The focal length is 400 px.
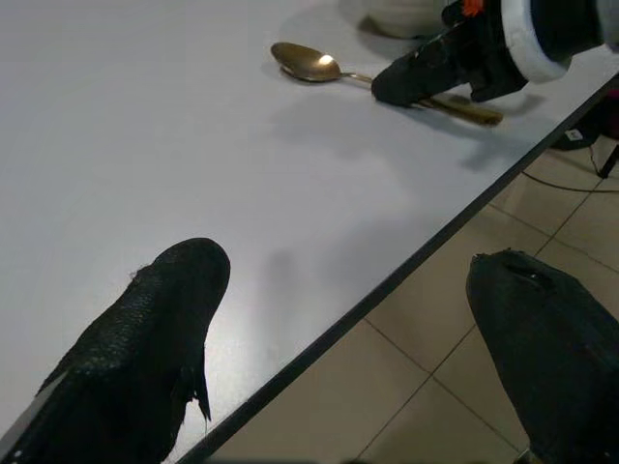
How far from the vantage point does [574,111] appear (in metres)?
0.257

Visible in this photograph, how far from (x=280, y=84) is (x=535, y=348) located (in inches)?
10.70

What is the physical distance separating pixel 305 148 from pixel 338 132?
0.086 feet

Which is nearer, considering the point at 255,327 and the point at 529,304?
the point at 529,304

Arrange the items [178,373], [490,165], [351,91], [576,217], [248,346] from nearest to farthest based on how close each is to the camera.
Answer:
1. [178,373]
2. [248,346]
3. [490,165]
4. [351,91]
5. [576,217]

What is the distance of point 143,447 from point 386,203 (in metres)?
0.178

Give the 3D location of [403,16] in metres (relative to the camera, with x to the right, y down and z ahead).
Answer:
(0.074, -0.173, 0.320)

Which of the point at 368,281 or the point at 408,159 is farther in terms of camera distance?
the point at 408,159

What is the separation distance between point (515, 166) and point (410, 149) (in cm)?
6.1

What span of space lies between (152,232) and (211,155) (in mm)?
66

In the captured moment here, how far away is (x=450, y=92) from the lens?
0.275 metres

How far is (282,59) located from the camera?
1.004 feet

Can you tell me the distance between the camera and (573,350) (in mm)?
65

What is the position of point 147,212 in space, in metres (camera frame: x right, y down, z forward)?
(-0.094, -0.010, 0.222)

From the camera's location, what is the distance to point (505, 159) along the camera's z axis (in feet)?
0.760

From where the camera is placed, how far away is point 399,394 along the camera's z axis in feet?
2.730

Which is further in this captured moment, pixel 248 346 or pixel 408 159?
pixel 408 159

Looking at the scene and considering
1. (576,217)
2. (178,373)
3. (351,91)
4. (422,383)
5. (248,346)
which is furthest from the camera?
(576,217)

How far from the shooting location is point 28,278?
0.197 meters

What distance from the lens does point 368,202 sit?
0.221 metres

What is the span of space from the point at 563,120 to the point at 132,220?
10.62 inches

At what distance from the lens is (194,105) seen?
289mm

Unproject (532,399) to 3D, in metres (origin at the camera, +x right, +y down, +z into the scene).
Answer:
(0.041, 0.032, 0.074)
